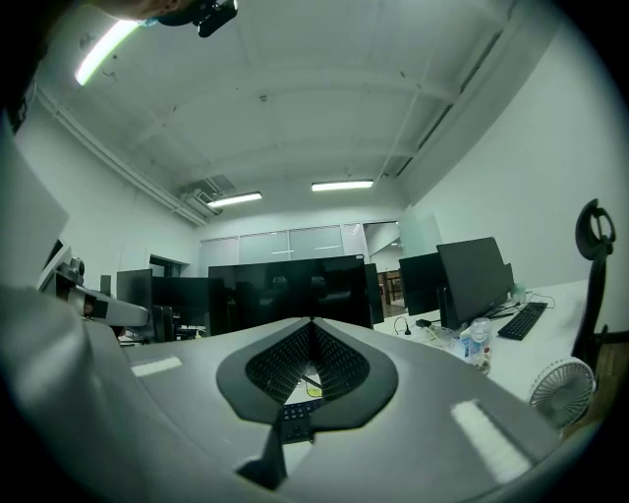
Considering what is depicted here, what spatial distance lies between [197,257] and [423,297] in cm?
435.2

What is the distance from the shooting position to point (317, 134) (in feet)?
7.492

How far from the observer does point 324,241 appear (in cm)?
320.4

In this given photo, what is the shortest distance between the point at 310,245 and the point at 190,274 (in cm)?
313.5

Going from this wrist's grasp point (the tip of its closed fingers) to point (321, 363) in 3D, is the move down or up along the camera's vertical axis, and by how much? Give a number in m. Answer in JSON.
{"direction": "down", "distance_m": 0.031}

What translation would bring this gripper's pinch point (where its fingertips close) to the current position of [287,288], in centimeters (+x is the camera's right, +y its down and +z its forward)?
(-9.0, 9.4, 39.0)

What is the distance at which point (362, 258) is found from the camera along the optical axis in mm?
515

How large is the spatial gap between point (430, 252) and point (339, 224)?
2028 millimetres

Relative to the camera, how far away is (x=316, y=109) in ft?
5.905

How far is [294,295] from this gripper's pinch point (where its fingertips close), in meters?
0.406

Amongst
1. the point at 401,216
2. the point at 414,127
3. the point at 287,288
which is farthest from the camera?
the point at 401,216

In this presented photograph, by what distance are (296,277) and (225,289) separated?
28.1 centimetres

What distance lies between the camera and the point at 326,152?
2516 millimetres

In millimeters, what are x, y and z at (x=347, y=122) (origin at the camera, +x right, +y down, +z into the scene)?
(547, -2118, 2053)

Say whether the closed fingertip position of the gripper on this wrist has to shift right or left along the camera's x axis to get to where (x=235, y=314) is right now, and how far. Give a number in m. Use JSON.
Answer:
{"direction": "left", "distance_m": 0.287}

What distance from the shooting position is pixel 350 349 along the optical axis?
0.223 ft

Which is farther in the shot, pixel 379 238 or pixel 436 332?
pixel 379 238

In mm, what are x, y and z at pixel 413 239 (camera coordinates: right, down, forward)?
(2163, -152, 2910)

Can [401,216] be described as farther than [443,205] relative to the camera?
Yes

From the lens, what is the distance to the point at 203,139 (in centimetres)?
187.4

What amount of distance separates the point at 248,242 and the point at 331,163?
261.9 centimetres

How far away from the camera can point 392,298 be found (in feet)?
11.261

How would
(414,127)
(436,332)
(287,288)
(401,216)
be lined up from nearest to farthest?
1. (287,288)
2. (436,332)
3. (414,127)
4. (401,216)

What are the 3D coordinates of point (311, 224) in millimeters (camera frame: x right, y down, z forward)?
(-97, -489, 3296)

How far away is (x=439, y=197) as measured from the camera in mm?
2185

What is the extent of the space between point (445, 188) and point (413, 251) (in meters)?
1.467

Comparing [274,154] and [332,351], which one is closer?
[332,351]
